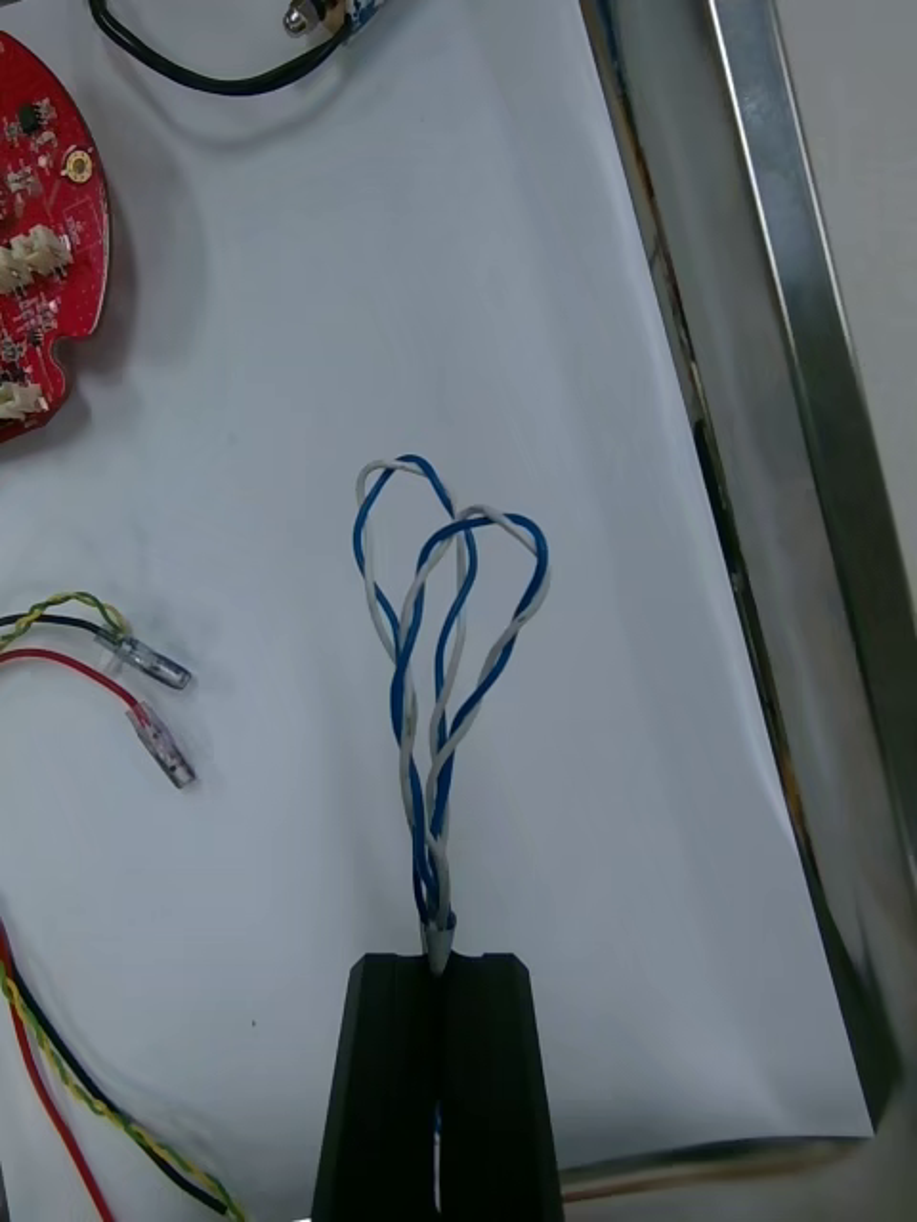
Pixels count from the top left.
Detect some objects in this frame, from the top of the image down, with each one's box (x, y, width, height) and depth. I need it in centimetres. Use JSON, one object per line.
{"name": "black cable", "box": [88, 0, 264, 97], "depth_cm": 16.1}
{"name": "white paper sheet", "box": [0, 0, 867, 1220], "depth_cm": 16.5}
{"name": "red circuit board", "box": [0, 32, 109, 411], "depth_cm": 15.5}
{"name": "red black yellow wire", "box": [0, 594, 245, 628], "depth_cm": 18.5}
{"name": "black cable", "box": [0, 613, 107, 23], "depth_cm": 17.5}
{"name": "clear wire connector", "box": [97, 632, 96, 57], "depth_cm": 17.4}
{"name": "clear wire connector", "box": [128, 703, 69, 86], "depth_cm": 17.6}
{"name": "black cable", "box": [10, 951, 217, 265], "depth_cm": 18.8}

